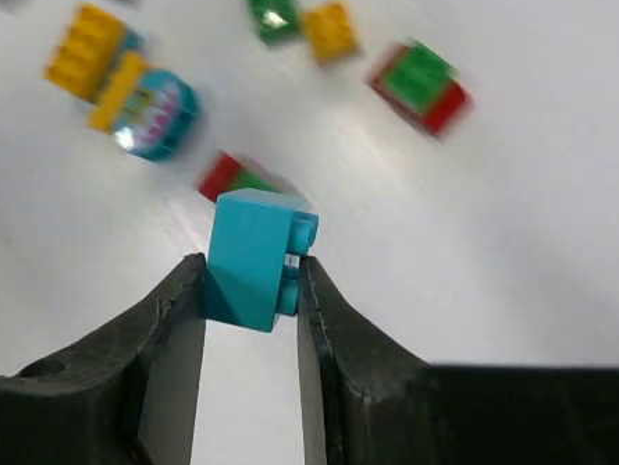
| the point at (118, 422) depth estimate | 6.4 centimeters |
| depth reading for the light-blue brick seen at (255, 245) | 13.6 centimeters |
| measured distance the point at (118, 422) to the light-blue brick seen at (255, 245) | 7.5 centimeters |
| depth at the point at (264, 59) | 38.5 centimeters |
